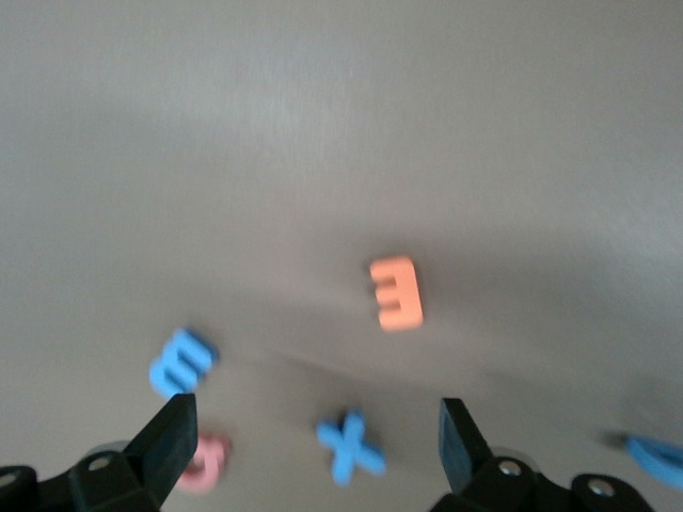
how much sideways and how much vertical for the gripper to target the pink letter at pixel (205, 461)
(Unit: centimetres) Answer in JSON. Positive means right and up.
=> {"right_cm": -6.7, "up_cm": -5.4}
